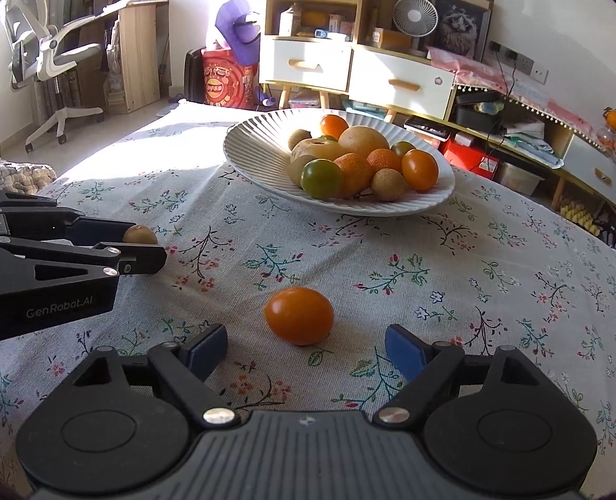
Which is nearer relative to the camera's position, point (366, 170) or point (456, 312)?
point (456, 312)

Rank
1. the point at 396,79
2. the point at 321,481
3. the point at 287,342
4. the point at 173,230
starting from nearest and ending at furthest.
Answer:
the point at 321,481
the point at 287,342
the point at 173,230
the point at 396,79

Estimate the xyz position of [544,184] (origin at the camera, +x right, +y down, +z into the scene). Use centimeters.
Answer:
(110.4, -31.8, 103.2)

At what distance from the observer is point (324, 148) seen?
0.238 meters

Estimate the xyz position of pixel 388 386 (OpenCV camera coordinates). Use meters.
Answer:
(0.040, 0.067, 0.132)

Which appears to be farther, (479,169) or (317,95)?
(317,95)

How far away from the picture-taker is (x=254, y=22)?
95.8 centimetres

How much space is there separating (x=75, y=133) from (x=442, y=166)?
6.027 ft

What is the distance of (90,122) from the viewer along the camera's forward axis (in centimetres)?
132.5

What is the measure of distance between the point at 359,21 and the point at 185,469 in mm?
1183

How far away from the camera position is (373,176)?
0.702ft

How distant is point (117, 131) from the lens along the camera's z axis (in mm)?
1177

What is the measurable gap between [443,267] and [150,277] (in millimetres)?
202

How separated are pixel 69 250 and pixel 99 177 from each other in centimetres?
20.3

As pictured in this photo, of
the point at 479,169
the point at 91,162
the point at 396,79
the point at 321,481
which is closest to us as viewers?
the point at 321,481

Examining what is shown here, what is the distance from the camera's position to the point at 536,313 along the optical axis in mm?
177

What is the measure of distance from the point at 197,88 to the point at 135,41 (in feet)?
2.050

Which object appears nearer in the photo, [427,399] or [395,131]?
[427,399]

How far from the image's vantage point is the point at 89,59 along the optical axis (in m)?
1.109

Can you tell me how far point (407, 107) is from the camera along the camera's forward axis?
3.226 feet

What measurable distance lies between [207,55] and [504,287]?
4.664 ft

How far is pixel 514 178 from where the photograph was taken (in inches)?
38.95

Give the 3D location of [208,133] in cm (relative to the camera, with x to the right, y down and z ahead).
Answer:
(-12.0, -14.3, 32.8)
